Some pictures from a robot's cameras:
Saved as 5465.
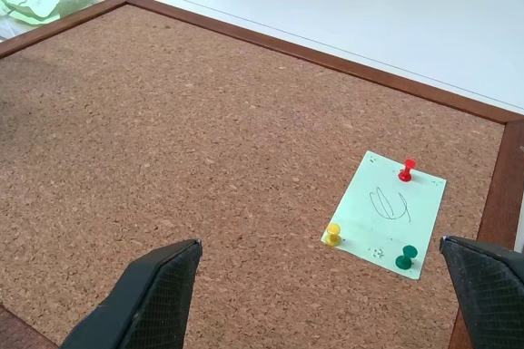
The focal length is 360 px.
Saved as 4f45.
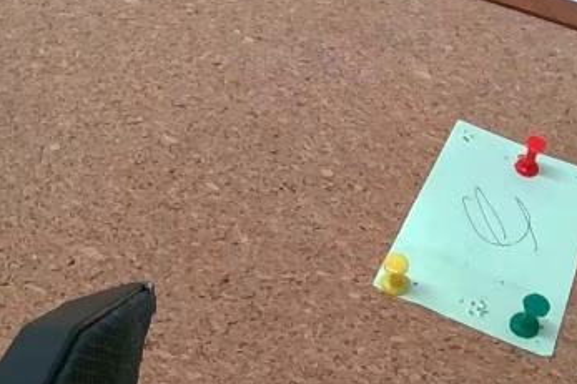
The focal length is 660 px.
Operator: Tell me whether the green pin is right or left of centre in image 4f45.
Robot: right
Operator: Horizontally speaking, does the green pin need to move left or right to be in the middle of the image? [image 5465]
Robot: left
